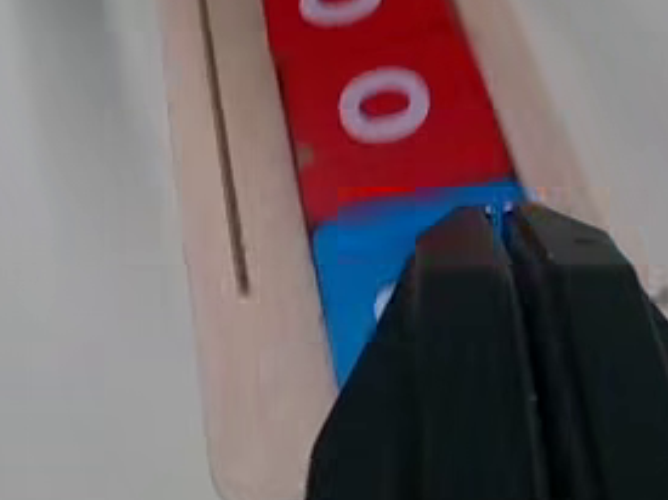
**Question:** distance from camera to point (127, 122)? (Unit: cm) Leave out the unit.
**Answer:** 18.8

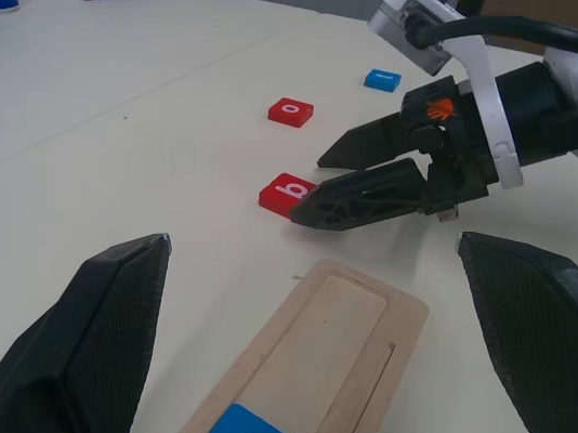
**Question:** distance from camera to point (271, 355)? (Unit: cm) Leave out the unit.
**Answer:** 19.3

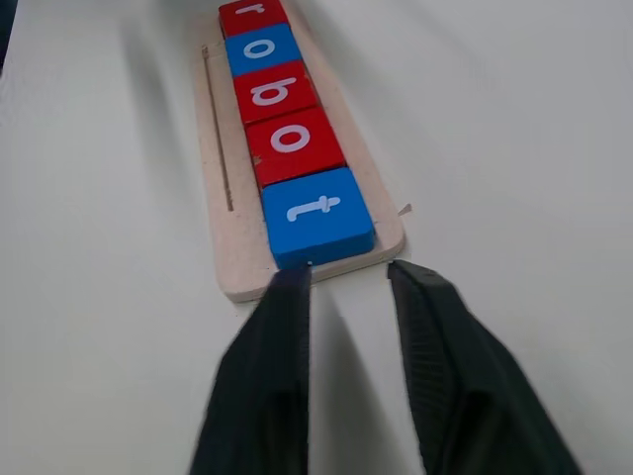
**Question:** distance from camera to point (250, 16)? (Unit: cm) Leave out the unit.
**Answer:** 17.9

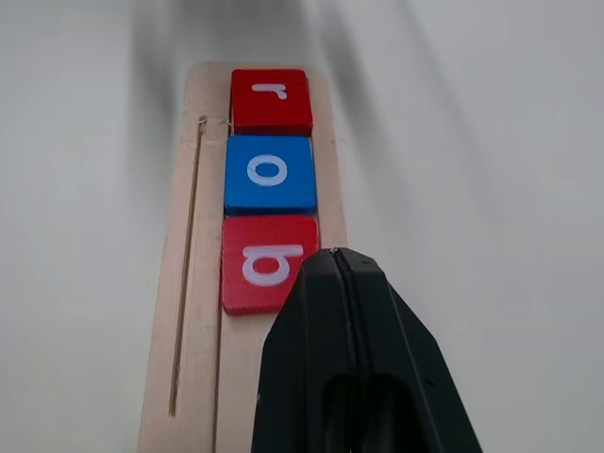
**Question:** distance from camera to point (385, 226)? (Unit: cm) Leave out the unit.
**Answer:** 14.2

